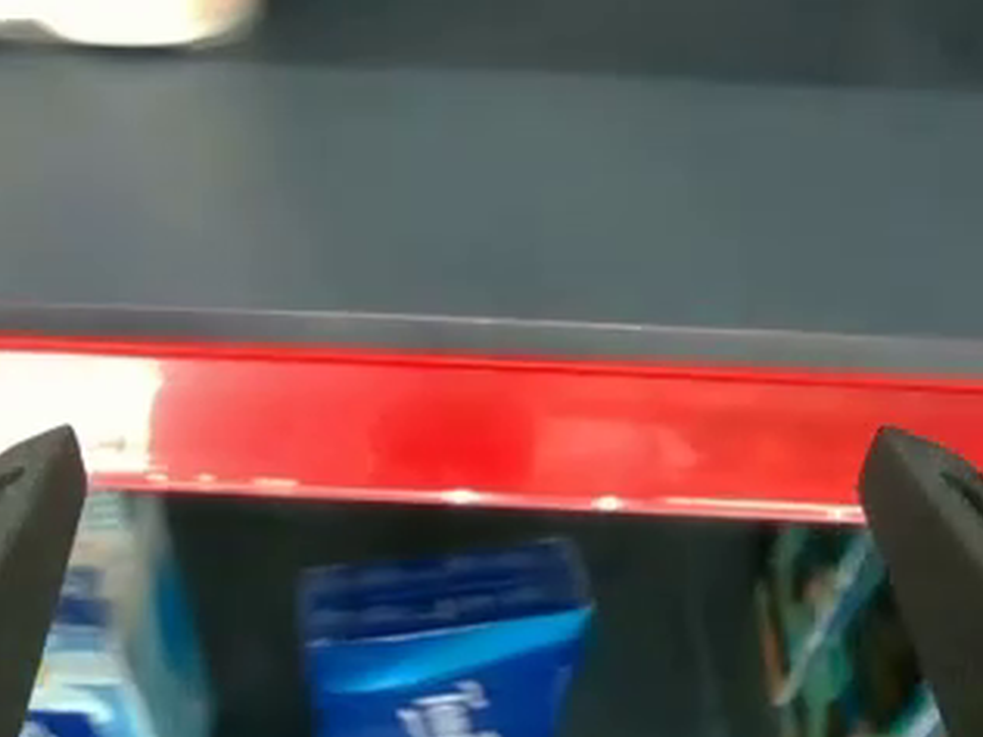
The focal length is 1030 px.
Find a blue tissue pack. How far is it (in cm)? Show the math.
Position in the image: (443, 635)
Opposite edges: (309, 679), (581, 646)
Apparent span = √((581 - 309)² + (679 - 646)²) = 274 px
Real span ≈ 14.5 cm
Distance = focal length × real span / apparent span = 1030 × 14.5 / 274 = 54.5 cm
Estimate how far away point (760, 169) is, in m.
0.308
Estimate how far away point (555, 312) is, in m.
0.259
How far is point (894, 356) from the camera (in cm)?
25.2
